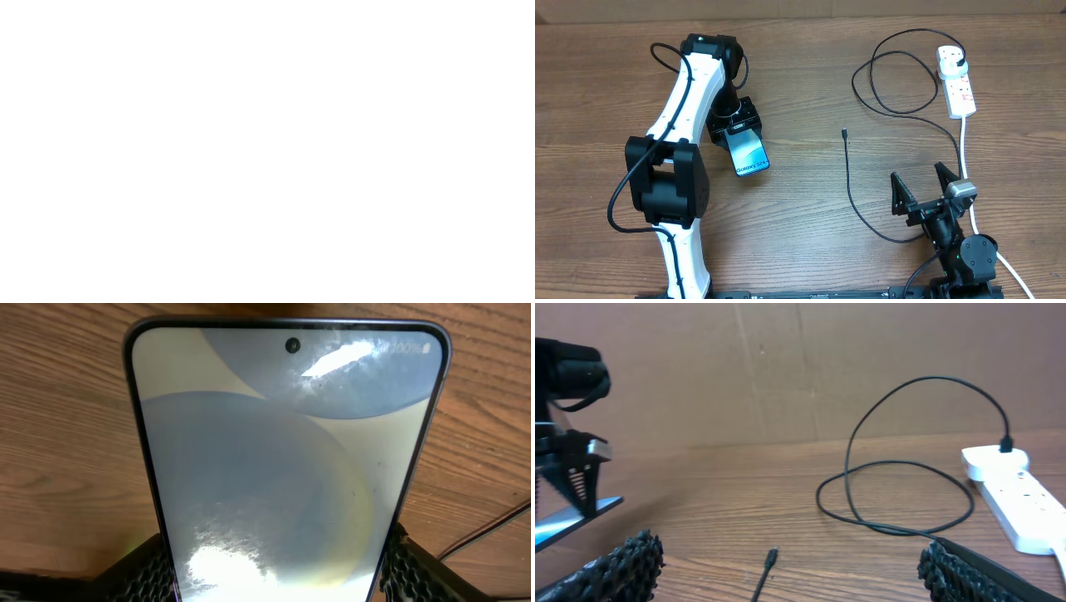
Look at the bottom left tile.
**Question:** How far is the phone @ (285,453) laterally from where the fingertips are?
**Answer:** right 0.006 m

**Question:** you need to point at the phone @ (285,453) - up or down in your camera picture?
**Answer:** up

